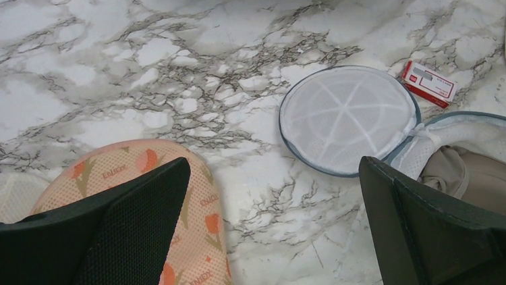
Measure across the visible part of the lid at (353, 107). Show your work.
Real size: about 15.5 cm
Opposite edges: (298, 159), (389, 75)
Size in pixels = sqrt((389 - 298)^2 + (159 - 75)^2) = 124 px
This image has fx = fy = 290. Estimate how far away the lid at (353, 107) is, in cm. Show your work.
Distance = focal length * real size / size in pixels = 290 * 15.5 / 124 = 36.2 cm
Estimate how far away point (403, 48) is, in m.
0.430
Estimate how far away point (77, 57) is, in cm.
39.6
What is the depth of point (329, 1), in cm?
45.2
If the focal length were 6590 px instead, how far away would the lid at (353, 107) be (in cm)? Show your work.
Distance = focal length * real size / size in pixels = 6590 * 15.5 / 124 = 823.8 cm
